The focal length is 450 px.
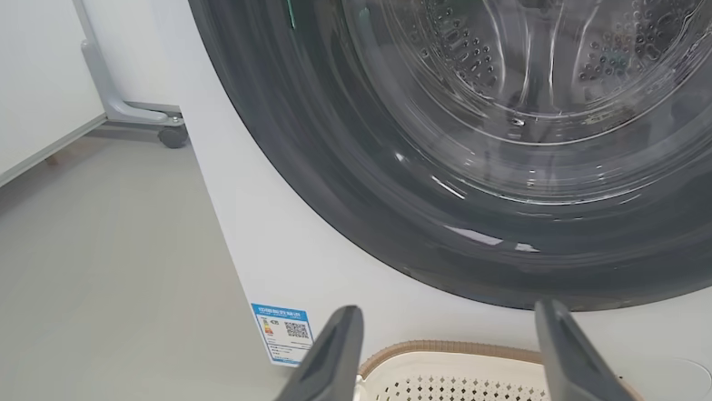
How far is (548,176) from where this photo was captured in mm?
365

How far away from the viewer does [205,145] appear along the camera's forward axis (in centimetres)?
42.2

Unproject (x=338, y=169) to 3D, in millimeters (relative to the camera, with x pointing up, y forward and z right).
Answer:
(23, 370, -13)

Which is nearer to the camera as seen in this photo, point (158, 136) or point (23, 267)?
point (23, 267)

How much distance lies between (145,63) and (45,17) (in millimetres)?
175

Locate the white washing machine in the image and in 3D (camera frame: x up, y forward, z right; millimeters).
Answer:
(285, 270), at (-75, 484, -73)

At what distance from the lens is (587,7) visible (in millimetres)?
320

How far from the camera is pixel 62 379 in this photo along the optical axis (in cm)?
62.9

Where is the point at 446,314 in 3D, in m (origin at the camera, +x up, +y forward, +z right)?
(-0.120, 0.451, 0.094)

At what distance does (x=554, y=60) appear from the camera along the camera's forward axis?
13.68 inches

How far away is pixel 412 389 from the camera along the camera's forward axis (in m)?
0.46

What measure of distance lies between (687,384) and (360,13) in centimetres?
49.6

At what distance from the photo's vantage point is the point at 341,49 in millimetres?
347

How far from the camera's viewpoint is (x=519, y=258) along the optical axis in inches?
13.87

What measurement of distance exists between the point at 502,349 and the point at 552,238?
0.16m

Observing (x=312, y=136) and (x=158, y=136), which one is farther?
(x=158, y=136)

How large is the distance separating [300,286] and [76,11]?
859 mm

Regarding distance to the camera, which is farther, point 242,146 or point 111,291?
point 111,291

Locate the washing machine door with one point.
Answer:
(331, 187)
